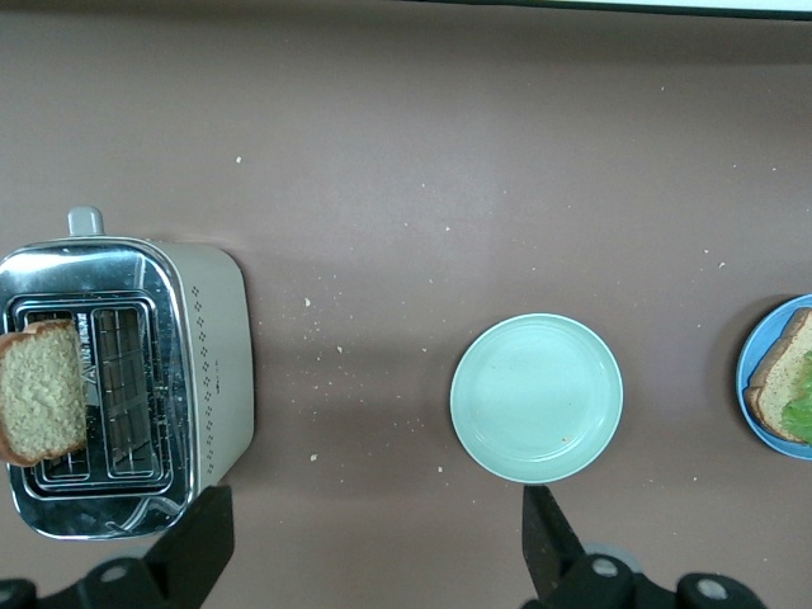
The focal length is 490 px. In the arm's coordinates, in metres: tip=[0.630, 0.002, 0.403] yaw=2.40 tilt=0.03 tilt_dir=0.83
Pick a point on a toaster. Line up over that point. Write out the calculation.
Toaster: at (208, 369)
Where the gripper would land: (401, 322)
Offset right in the image ≈ -0.167 m
Offset up in the image ≈ -0.019 m
Image right, in the arm's axes = (cos(yaw), sin(yaw)) = (cos(2.40), sin(2.40)) = (-0.737, 0.675)
Image up, in the arm's axes = (-sin(yaw), cos(yaw)) = (-0.675, -0.737)
Move = offset right × image right + offset up × image up = -0.167 × (-0.737, 0.675) + (-0.019) × (-0.675, -0.737) = (0.136, -0.099) m
New position = tip + move = (0.630, 0.002) + (0.136, -0.099) = (0.766, -0.097) m
Length of the move = √(0.136² + (-0.099)²) = 0.168 m
Lined up before the move (within 0.02 m)? 0.168 ≥ 0.02, so no
